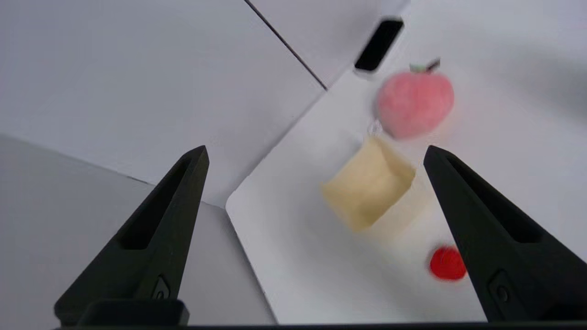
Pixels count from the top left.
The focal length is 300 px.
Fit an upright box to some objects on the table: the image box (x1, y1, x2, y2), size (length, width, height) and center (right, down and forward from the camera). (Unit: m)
- pink plush peach: [377, 61, 454, 139], [0.148, 0.115, 0.083], [0.201, -0.120, 0.502] m
- beige sticky note pad: [322, 137, 426, 235], [0.121, 0.102, 0.116], [0.135, 0.047, 0.452] m

